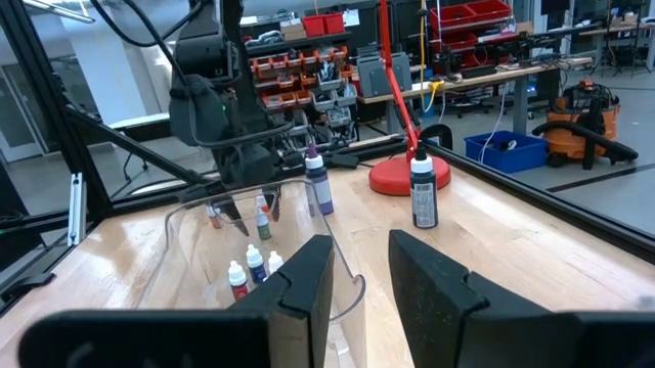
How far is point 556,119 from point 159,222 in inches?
91.59

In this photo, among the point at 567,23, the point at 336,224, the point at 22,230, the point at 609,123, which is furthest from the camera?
the point at 567,23

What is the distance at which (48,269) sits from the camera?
537 mm

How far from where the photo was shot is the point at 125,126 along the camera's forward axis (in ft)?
10.874

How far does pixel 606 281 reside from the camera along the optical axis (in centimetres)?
31.1

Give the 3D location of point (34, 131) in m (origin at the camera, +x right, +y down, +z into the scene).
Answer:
(-3.518, -0.639, 3.898)

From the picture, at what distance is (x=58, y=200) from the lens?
282.1cm

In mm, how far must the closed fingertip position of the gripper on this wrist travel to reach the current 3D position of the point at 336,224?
410

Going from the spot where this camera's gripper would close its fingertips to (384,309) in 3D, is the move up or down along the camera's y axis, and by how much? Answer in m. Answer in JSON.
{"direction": "down", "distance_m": 0.106}

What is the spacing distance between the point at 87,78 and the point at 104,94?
22.5 centimetres

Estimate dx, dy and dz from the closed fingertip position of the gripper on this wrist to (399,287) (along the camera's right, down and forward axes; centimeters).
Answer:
(0.9, 1.0, -1.7)

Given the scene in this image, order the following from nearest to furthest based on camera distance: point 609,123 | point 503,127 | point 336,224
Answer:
point 336,224, point 609,123, point 503,127

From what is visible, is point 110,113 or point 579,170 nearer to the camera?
point 579,170

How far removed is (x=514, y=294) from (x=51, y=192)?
13.045 feet

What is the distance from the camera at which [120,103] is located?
3719mm

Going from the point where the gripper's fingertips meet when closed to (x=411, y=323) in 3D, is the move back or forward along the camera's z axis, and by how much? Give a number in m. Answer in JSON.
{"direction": "back", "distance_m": 0.026}

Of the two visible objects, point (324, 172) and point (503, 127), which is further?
point (503, 127)

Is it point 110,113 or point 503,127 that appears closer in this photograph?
point 503,127

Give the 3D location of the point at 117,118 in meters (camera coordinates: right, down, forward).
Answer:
(-2.414, -0.761, 3.727)

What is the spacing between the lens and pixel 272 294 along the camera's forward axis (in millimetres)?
63

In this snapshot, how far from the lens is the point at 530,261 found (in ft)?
1.173

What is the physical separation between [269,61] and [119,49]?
8.407ft

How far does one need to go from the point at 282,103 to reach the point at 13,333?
73.17 inches

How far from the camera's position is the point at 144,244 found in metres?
0.564

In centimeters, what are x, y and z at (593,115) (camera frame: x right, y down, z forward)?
(156.5, -41.6, 194.5)

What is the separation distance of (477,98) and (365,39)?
51.29 inches

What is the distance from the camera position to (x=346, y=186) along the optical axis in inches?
25.81
